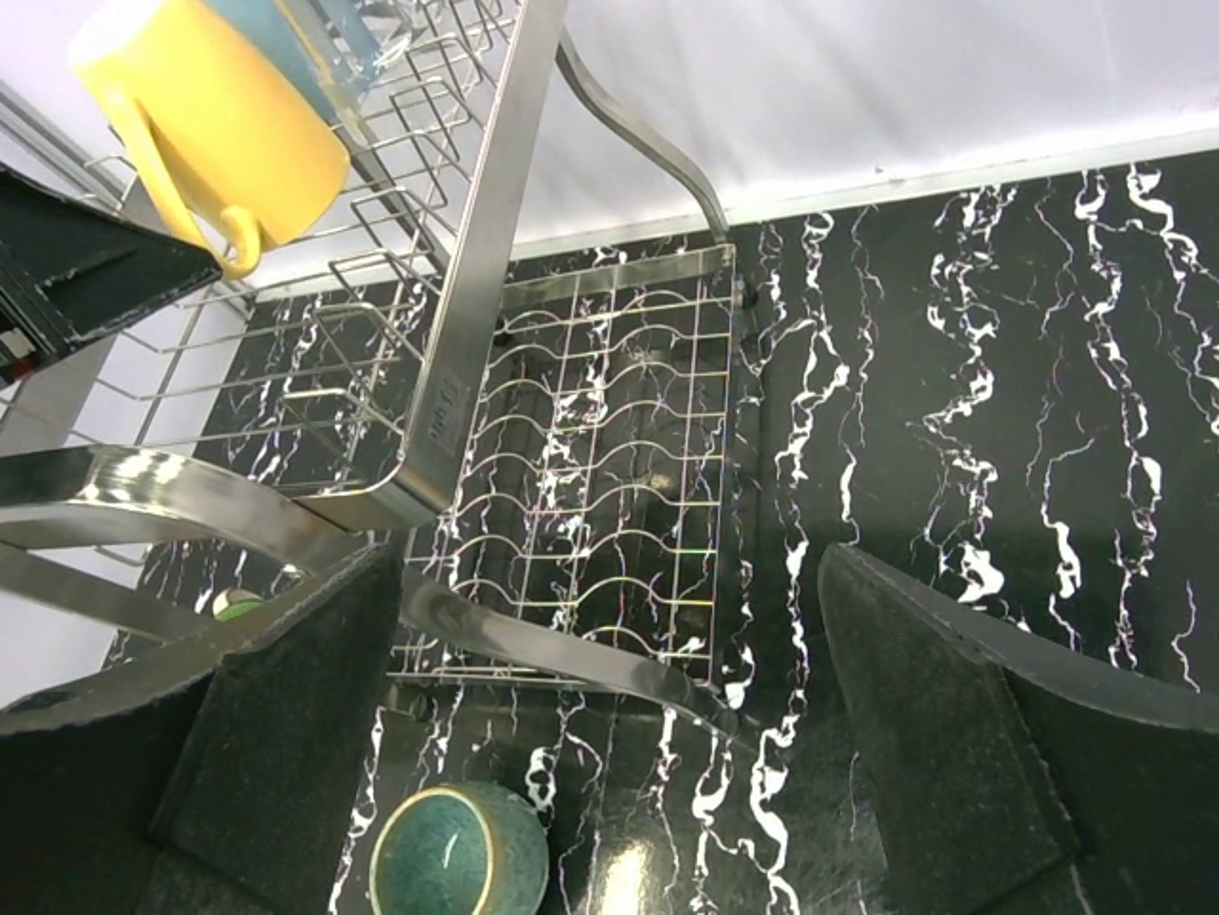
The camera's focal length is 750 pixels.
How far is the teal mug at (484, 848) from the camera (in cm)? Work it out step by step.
Physical span ~ 11.4 cm
Edge pixels: (374, 848), (547, 848)
Apparent span = 547 - 374 = 173 px
Distance from the camera = focal length * physical span / apparent span = 750 * 11.4 / 173 = 49.4 cm
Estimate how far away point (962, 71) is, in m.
0.595
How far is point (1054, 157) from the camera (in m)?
0.633
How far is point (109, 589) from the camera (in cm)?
37.4
